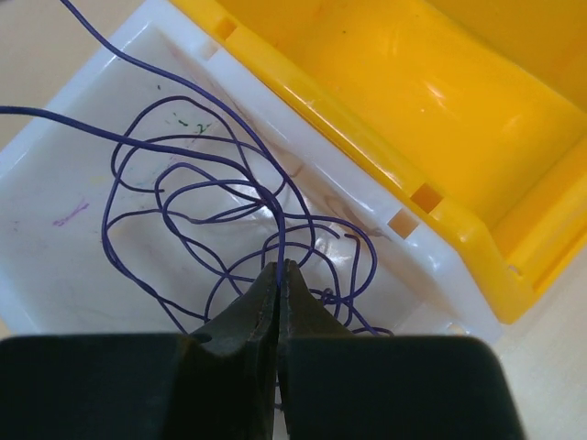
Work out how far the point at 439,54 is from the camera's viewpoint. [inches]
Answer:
Its depth is about 7.4 inches.
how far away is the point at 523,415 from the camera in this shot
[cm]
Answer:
15.9 centimetres, roughly.
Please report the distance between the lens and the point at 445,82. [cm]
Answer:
Roughly 18.4 centimetres from the viewpoint.
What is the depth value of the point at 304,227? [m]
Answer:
Approximately 0.191 metres.
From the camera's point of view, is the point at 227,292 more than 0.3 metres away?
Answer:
No.
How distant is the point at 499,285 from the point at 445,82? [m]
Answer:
0.111 metres or so.
